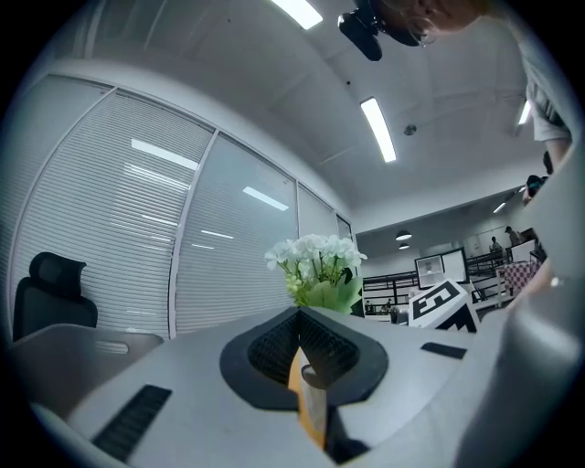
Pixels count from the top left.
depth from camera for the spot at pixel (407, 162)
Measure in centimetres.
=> About 254.5cm
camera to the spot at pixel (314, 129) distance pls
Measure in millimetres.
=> About 2108mm
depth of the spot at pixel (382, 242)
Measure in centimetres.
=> About 550.6cm
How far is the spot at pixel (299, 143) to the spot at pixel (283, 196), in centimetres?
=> About 135.6cm
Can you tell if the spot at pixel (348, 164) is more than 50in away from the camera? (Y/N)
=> Y
